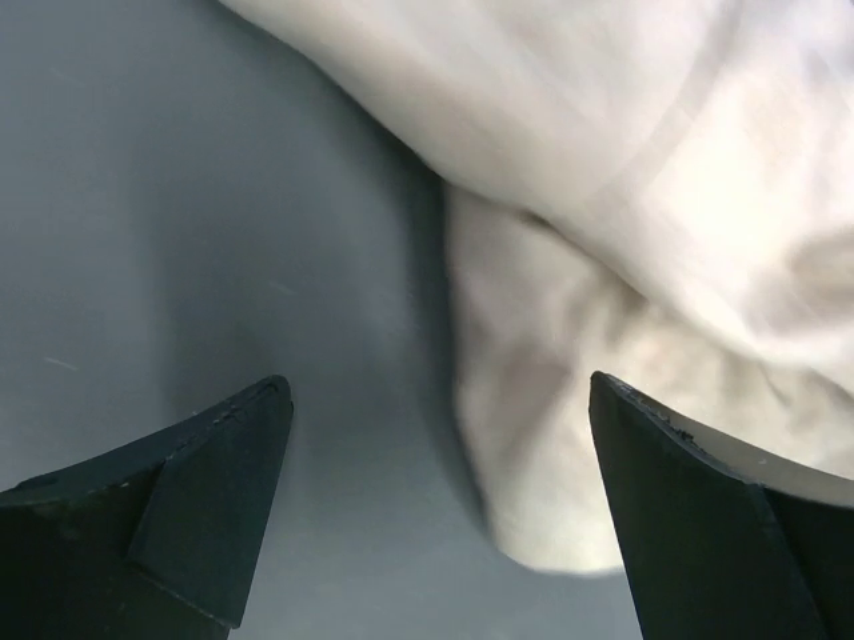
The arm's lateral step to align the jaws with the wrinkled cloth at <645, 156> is 6.1 centimetres to the right.
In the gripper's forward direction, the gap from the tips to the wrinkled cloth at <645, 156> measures 5.5 centimetres.
